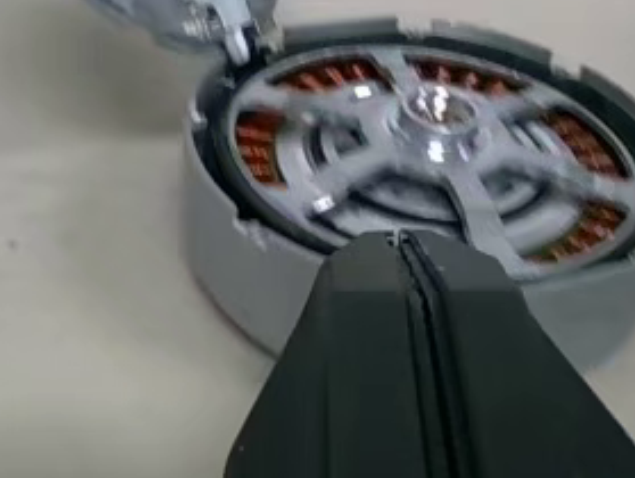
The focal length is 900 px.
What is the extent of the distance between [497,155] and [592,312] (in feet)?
0.111

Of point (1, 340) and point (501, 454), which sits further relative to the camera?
point (1, 340)

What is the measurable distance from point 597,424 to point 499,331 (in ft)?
0.035

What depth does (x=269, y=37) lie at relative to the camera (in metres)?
0.189

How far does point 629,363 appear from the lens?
16.9 centimetres

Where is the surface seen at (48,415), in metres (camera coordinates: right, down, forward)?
(-0.043, 0.028, 0.144)

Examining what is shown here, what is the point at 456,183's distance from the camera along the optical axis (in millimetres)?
159

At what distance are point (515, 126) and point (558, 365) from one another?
113mm

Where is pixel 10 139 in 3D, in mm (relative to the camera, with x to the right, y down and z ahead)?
(-69, -22, 199)

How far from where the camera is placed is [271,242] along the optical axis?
140mm

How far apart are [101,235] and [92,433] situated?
0.160 ft

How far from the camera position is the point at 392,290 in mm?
80

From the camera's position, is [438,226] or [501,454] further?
[438,226]

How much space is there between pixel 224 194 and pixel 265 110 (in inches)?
1.22

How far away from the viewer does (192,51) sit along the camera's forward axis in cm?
17.4

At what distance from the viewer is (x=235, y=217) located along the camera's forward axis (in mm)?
144

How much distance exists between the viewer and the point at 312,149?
166 mm

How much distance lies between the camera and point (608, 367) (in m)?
0.168

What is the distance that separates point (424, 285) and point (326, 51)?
121 mm

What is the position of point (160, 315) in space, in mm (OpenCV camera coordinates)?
(-29, 13, 163)
